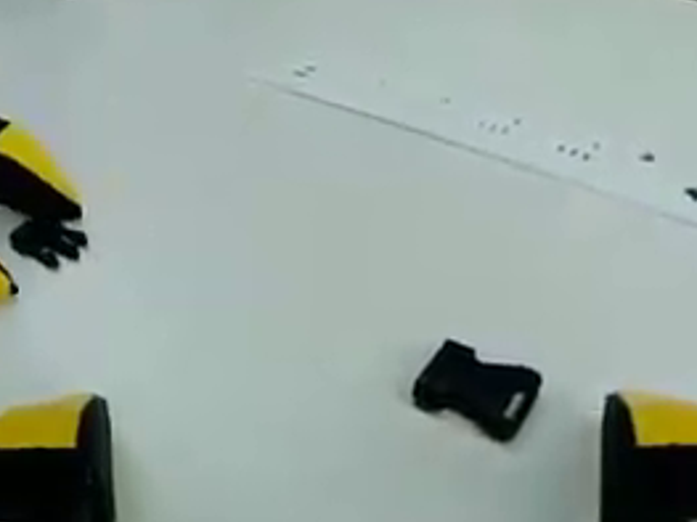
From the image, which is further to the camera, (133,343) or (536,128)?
(536,128)

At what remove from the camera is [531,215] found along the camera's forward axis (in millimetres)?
206

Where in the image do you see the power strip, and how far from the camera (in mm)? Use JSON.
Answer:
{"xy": [504, 136], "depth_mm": 257}

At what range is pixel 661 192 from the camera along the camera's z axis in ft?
0.705

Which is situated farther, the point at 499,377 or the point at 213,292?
the point at 213,292

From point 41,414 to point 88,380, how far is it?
46mm

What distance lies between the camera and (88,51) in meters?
0.391

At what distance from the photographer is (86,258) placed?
190 mm

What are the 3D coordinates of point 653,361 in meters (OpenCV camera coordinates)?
(0.088, 0.033, 0.146)

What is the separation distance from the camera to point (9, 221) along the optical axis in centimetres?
20.8

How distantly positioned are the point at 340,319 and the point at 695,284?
12.3cm

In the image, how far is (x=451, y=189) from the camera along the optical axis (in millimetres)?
223

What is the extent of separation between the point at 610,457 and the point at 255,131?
8.69 inches

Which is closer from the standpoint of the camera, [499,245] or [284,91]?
[499,245]

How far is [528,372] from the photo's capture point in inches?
5.47

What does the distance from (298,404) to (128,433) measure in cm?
4.5

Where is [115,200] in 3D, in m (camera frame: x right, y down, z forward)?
(-0.097, -0.023, 0.220)

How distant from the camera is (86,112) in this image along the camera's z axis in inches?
11.57
